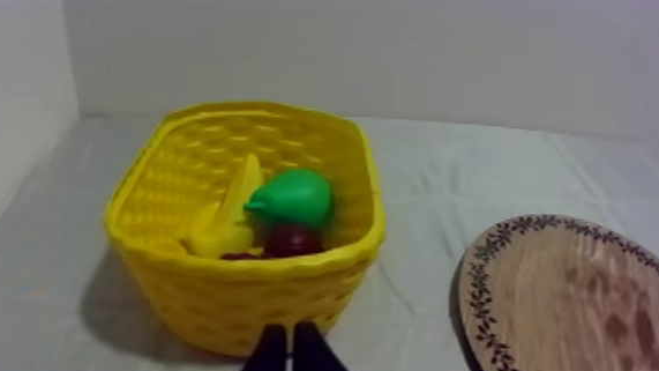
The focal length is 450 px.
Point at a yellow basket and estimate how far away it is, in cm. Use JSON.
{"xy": [238, 302], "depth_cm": 25.5}
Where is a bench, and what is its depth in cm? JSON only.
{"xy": [19, 335], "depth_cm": 31.8}
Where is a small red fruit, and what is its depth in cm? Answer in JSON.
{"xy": [291, 239], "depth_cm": 34.7}
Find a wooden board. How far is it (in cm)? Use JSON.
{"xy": [573, 325], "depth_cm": 31.2}
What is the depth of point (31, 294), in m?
0.358
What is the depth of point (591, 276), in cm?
35.7
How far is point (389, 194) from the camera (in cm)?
48.1
